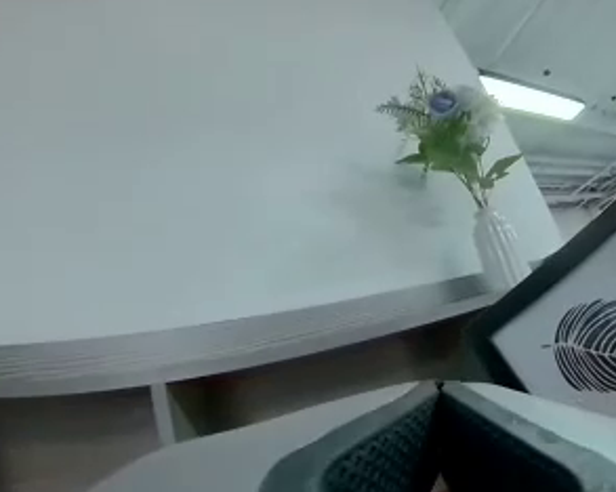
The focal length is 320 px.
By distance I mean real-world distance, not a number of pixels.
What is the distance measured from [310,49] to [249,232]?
452mm

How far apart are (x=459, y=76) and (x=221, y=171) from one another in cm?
64.6

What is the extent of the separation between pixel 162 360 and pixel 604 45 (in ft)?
11.150

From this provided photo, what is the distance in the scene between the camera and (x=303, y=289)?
43.5 cm

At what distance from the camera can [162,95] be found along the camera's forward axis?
54.7cm

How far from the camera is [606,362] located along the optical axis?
140mm

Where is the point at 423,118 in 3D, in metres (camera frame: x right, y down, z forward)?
(0.137, -0.163, 0.366)

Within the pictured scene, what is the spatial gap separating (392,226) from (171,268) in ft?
1.037

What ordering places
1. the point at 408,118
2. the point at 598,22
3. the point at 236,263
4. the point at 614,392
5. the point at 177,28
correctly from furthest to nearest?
1. the point at 598,22
2. the point at 177,28
3. the point at 236,263
4. the point at 408,118
5. the point at 614,392

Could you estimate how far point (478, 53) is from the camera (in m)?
1.869

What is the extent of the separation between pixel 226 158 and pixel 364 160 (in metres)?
0.224

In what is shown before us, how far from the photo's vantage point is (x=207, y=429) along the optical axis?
0.327 metres

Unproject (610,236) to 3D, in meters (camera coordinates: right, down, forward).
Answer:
(0.191, -0.004, 0.142)

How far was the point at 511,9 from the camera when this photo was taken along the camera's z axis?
149.9cm

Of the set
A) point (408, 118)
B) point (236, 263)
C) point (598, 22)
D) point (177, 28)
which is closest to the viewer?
point (408, 118)

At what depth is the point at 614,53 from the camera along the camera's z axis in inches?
64.85

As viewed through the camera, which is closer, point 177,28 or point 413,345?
point 413,345

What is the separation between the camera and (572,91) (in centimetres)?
214.6

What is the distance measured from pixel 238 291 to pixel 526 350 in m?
0.340

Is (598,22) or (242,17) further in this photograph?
(598,22)

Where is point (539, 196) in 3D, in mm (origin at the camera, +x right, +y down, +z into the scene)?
(498, -111, 565)

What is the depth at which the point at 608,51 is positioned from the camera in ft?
5.400

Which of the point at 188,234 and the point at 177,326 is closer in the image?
the point at 177,326
